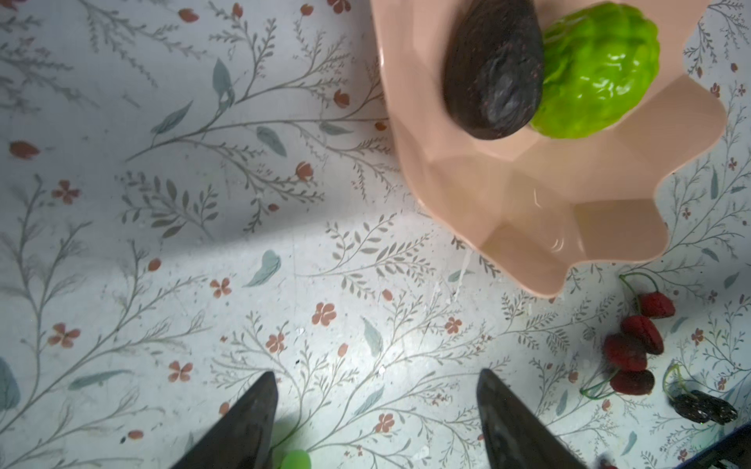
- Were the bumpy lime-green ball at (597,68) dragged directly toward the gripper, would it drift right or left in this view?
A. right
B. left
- B. left
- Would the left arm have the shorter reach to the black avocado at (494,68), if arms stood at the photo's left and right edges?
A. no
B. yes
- A. no
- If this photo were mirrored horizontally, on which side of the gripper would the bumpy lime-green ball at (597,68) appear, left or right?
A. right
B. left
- B. left
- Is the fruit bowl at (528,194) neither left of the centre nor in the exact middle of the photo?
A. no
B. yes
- B. yes
